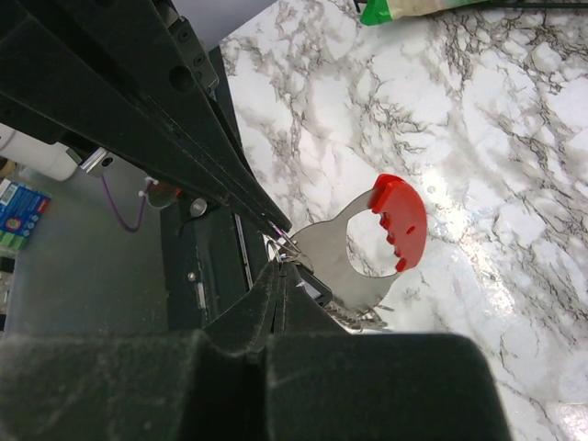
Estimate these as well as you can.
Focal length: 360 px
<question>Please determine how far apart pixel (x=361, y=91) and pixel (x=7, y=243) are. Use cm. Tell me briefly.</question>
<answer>In the real scene, pixel (x=361, y=91) and pixel (x=7, y=243) are separated by 71.8 cm, point to point.</answer>
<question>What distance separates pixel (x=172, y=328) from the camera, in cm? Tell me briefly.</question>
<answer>The range from the camera to pixel (x=172, y=328) is 46.8 cm.</answer>
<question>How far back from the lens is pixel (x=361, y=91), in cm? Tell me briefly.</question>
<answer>From the lens, pixel (x=361, y=91) is about 47.2 cm away.</answer>
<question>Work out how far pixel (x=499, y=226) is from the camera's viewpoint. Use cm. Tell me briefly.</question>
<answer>Looking through the camera, pixel (x=499, y=226) is about 33.7 cm away.</answer>
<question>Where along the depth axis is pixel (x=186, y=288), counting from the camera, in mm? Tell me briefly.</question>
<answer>Pixel (x=186, y=288) lies at roughly 480 mm from the camera.</answer>
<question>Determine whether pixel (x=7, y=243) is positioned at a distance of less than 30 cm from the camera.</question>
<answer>no</answer>
